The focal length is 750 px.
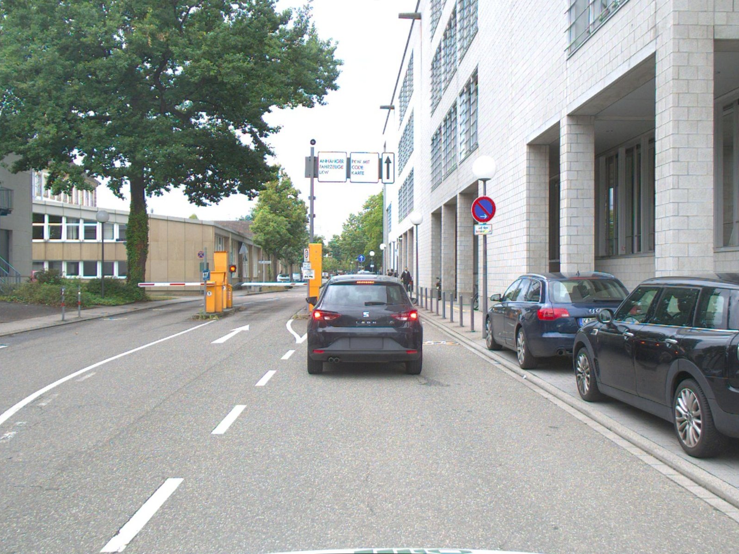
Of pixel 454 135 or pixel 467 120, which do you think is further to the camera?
pixel 454 135

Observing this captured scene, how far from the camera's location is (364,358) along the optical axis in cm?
1032

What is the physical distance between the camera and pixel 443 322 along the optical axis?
23020 millimetres

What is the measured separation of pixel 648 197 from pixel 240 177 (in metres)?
27.0

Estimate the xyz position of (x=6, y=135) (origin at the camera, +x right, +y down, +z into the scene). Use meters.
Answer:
(-14.96, -5.58, 30.79)

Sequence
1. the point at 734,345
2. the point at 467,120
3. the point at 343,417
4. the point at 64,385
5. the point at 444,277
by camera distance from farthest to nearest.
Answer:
the point at 444,277
the point at 467,120
the point at 64,385
the point at 343,417
the point at 734,345

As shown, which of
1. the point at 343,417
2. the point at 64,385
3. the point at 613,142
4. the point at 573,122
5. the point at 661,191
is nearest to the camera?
the point at 343,417

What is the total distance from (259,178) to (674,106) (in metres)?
27.7

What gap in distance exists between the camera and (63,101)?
99.8 ft

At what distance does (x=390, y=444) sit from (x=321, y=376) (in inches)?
161

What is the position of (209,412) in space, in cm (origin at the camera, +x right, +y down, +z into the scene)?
(-175, 142, 819)

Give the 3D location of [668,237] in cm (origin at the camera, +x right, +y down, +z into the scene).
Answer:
(467, -59, 1163)

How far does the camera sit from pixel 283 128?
35.3m

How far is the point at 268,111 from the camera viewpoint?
128 ft

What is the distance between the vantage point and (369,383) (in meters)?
10.3

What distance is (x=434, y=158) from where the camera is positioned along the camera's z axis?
4219 centimetres

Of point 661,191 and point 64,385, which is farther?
point 661,191

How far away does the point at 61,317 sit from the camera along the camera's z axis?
2527 centimetres

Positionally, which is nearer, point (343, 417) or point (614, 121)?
point (343, 417)

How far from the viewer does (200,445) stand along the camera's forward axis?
261 inches

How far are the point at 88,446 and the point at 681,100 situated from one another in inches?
378

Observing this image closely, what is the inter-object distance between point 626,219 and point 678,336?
15.9 meters

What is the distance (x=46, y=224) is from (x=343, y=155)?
34.9m
